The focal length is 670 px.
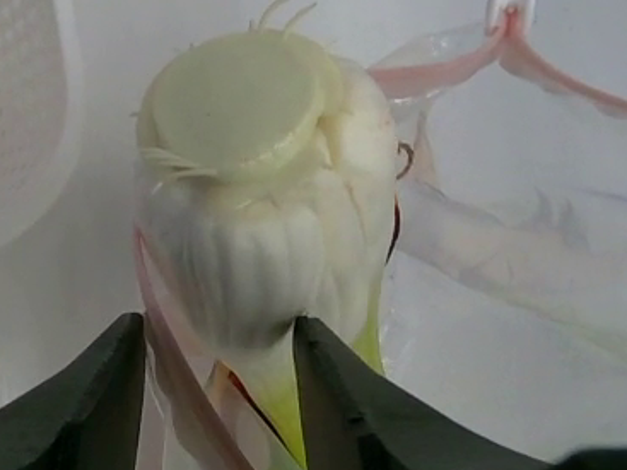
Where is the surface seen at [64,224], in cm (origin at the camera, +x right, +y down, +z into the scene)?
(-13.4, -0.6, 34.5)

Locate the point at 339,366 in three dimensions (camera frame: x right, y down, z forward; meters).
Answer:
(0.004, 0.021, 0.110)

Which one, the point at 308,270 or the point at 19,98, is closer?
the point at 308,270

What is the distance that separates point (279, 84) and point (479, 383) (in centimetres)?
43.6

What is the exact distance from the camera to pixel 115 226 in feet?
1.194

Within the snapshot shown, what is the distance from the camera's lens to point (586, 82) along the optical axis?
70.6 centimetres

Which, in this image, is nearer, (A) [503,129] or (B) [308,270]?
(B) [308,270]

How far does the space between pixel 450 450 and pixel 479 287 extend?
481mm

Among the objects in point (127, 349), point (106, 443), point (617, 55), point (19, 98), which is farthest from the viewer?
point (617, 55)

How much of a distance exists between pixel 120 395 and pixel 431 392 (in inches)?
16.28

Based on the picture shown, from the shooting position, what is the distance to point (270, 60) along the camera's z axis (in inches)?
5.55

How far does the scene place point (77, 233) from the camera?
34.9cm

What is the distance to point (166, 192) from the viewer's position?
132 millimetres

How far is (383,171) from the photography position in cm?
14.7

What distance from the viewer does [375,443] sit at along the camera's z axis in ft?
0.258

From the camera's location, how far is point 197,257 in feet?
0.438

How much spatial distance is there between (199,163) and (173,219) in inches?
0.51

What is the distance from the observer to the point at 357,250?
145 millimetres

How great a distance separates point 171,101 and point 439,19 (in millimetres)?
484

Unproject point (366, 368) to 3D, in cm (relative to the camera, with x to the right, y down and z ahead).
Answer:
(0.8, 2.2, 10.9)

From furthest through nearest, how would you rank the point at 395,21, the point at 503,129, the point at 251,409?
the point at 503,129 → the point at 395,21 → the point at 251,409

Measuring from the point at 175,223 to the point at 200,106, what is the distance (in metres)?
0.025

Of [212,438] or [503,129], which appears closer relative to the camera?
[212,438]
